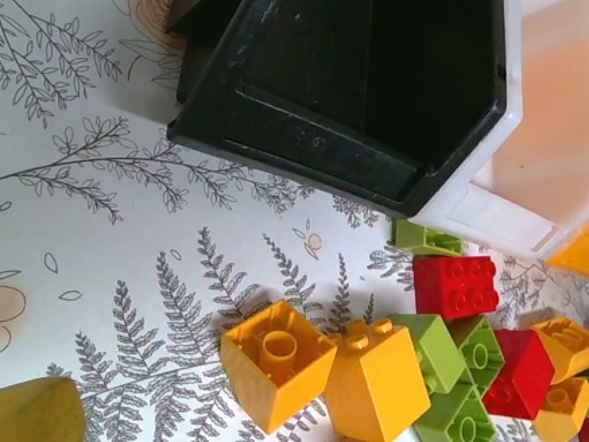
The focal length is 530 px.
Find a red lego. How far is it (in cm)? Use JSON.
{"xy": [518, 392], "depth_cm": 28.0}
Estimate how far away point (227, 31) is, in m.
0.16
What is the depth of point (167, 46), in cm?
20.7
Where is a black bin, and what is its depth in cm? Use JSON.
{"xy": [344, 70], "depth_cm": 26.8}
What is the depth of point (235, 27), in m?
0.15
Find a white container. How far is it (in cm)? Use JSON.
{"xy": [530, 187], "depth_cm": 32.7}
